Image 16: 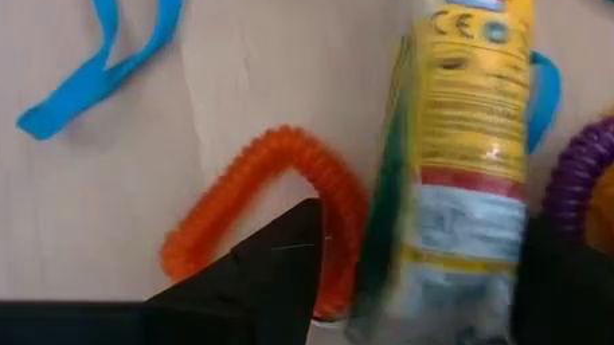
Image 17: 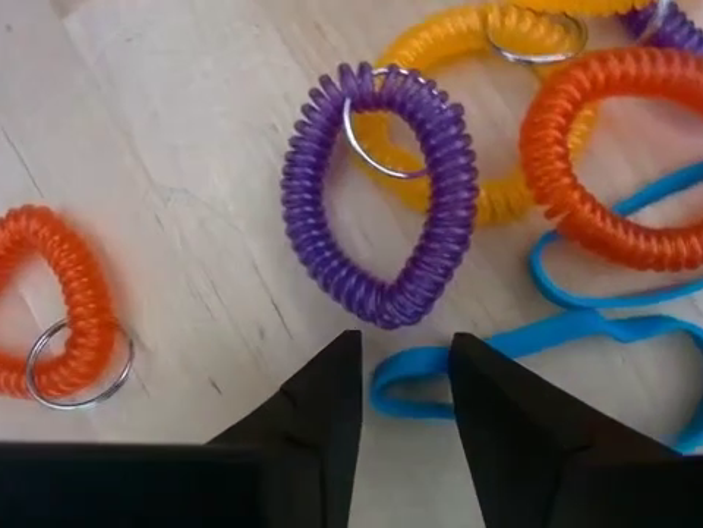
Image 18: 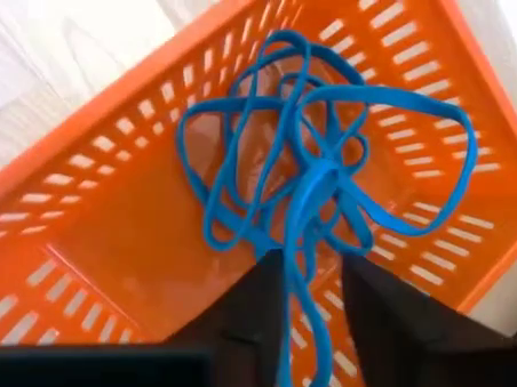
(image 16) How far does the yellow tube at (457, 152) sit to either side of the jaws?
right 0.7 cm
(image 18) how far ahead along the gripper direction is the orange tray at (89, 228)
about 2.6 cm
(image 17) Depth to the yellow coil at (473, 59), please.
about 10.2 cm
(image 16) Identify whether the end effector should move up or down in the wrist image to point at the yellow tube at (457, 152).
up
